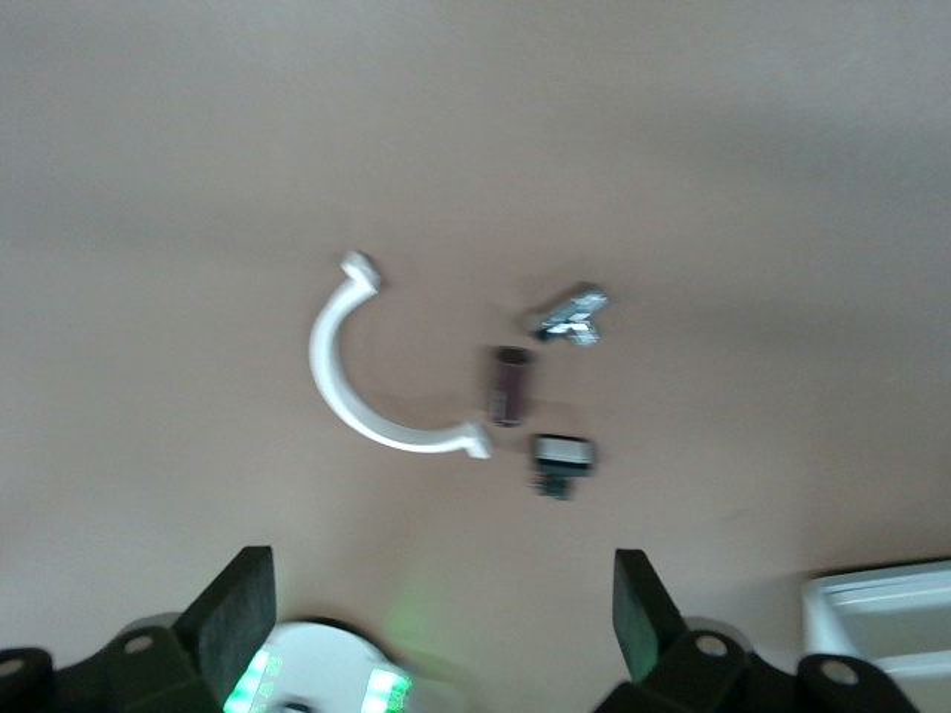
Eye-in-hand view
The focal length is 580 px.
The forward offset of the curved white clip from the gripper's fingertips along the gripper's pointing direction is 32.2 centimeters.
